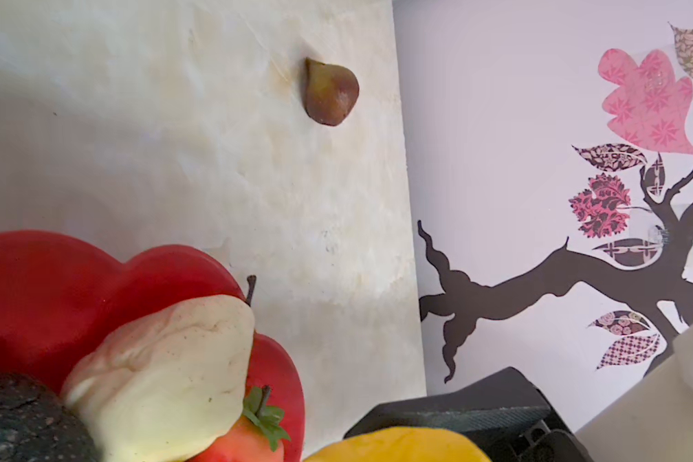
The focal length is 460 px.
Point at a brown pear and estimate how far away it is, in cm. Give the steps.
Position in the image: (332, 91)
Opposite edges: (304, 88), (356, 101)
Apparent size = sqrt((356 - 304)^2 + (101 - 88)^2) = 54 px
Physical size: about 4.9 cm
Distance = focal length * physical size / apparent size = 460 * 4.9 / 54 = 41.7 cm
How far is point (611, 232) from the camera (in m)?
0.661
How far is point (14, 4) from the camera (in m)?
0.208
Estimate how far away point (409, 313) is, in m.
0.677
